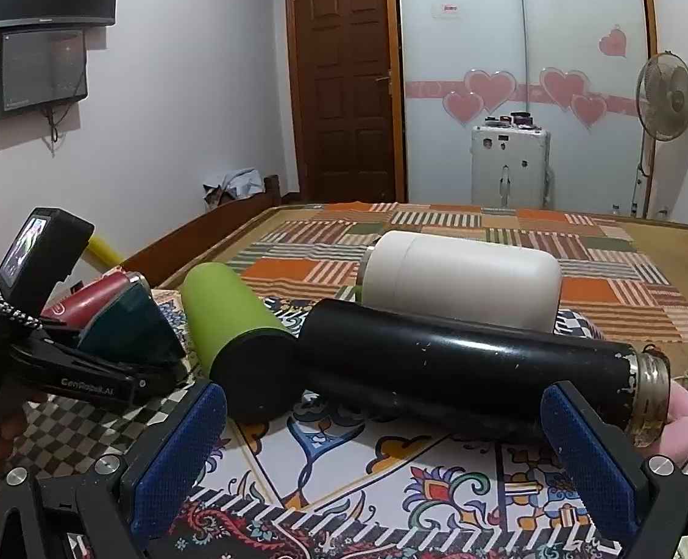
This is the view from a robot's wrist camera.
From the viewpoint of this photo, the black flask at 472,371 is 0.6 feet away.
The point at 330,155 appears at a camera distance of 9.1 feet.
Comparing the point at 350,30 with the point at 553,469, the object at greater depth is the point at 350,30.
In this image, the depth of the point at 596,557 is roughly 0.3 feet.
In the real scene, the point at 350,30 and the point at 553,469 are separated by 9.4 feet, point to point.
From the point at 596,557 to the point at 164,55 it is 6.9 feet.
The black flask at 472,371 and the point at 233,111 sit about 7.8 feet from each other.
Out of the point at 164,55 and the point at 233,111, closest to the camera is the point at 164,55.
